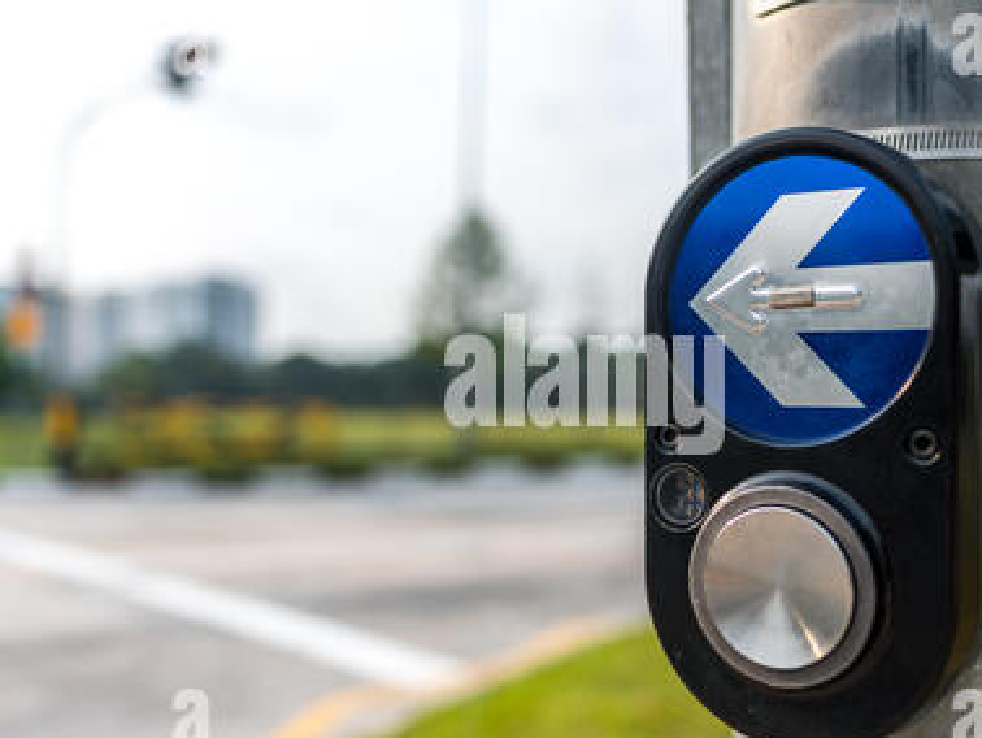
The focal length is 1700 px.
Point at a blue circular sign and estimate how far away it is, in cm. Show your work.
Pixel: (804, 297)
Edges: (796, 445), (811, 154)
Size in pixels = √((811 − 796)² + (445 − 154)²) = 291 px
Actual size ≈ 10.2 cm
Distance from the camera = focal length × actual size ÷ size in pixels = 1700 × 10.2 ÷ 291 = 59.6 cm
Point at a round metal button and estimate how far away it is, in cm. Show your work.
Pixel: (783, 588)
Edges: (739, 495), (827, 679)
Size in pixels = √((827 − 739)² + (679 − 495)²) = 204 px
Actual size ≈ 7.0 cm
Distance from the camera = focal length × actual size ÷ size in pixels = 1700 × 7.0 ÷ 204 = 58.3 cm
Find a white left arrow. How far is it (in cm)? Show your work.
Pixel: (806, 300)
Edges: (707, 323), (931, 271)
Size in pixels = √((931 − 707)² + (323 − 271)²) = 230 px
Actual size ≈ 8.0 cm
Distance from the camera = focal length × actual size ÷ size in pixels = 1700 × 8.0 ÷ 230 = 59.1 cm
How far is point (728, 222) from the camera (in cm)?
61.0
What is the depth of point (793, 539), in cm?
58.3
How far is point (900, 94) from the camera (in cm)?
60.7
